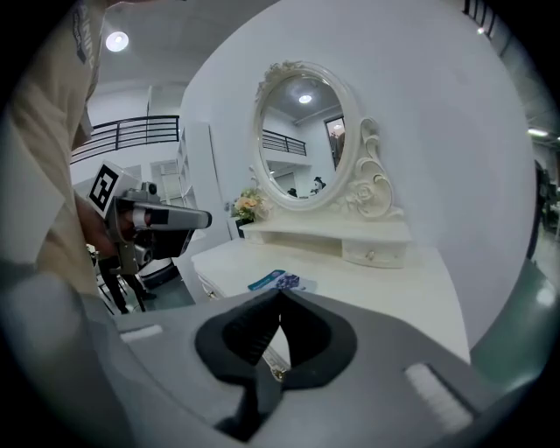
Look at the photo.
| which farther the surface at (352, 195) or the surface at (379, 224) | the surface at (352, 195) |
| the surface at (389, 232) range from camera | 11.5 inches |
| the surface at (164, 165) depth from viewpoint | 101.1 inches |
| sensor-to-surface at (192, 184) distance | 42.8 inches |
| camera depth of the surface at (193, 298) | 42.2 inches |
| spatial distance the surface at (193, 298) to the surface at (389, 232) | 61.7 inches |
| distance from the surface at (379, 224) to the surface at (164, 165) | 166.0 inches |
